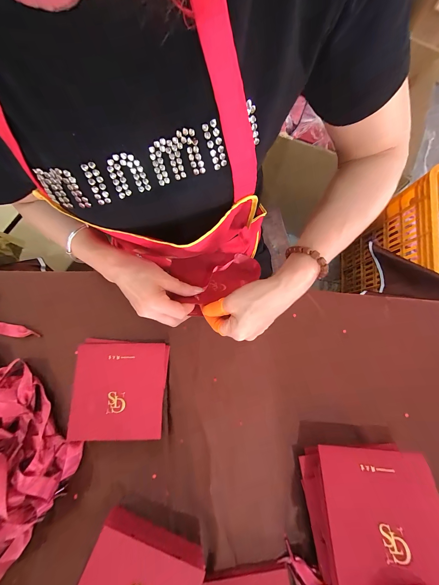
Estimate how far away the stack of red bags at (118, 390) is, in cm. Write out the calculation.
Edge pixels: (72, 388), (165, 388)
Physical span ≈ 14.7 cm
Span in pixels = 165 - 72 = 93 px
Focal length ≈ 220 px
Depth = focal length · physical span / span in pixels = 220 · 14.7 / 93 = 34.8 cm
